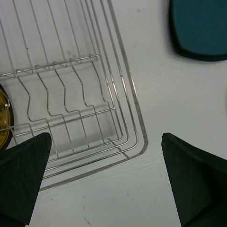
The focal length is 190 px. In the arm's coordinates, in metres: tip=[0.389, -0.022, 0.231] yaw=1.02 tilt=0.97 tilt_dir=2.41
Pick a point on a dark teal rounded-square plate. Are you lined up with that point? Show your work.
Dark teal rounded-square plate: at (206, 26)
Going straight down, the gripper lands at: (82, 131)
Offset right in the picture ≈ 0.272 m
Offset up in the picture ≈ 0.233 m
Picture right, in the arm's axes = (cos(yaw), sin(yaw)) = (cos(1.02), sin(1.02)) = (0.523, 0.852)
Picture up, in the arm's axes = (-sin(yaw), cos(yaw)) = (-0.852, 0.523)
Move = offset right * picture right + offset up * picture up = 0.272 * (0.523, 0.852) + 0.233 * (-0.852, 0.523) = (-0.056, 0.354) m
New position = tip + move = (0.389, -0.022) + (-0.056, 0.354) = (0.333, 0.332) m
Distance to move = sqrt((-0.056)^2 + 0.354^2) = 0.358 m
Lined up (within 0.02 m)? 0.358 >= 0.02, so no
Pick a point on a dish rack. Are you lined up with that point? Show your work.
Dish rack: at (121, 90)
Going straight down, the gripper lands at: (82, 131)
Offset right in the picture ≈ 0.081 m
Offset up in the picture ≈ 0.085 m
Picture right, in the arm's axes = (cos(yaw), sin(yaw)) = (cos(1.02), sin(1.02)) = (0.523, 0.852)
Picture up, in the arm's axes = (-sin(yaw), cos(yaw)) = (-0.852, 0.523)
Move = offset right * picture right + offset up * picture up = 0.081 * (0.523, 0.852) + 0.085 * (-0.852, 0.523) = (-0.030, 0.113) m
New position = tip + move = (0.389, -0.022) + (-0.030, 0.113) = (0.359, 0.091) m
Distance to move = sqrt((-0.030)^2 + 0.113^2) = 0.117 m
Lined up (within 0.02 m)? 0.117 >= 0.02, so no
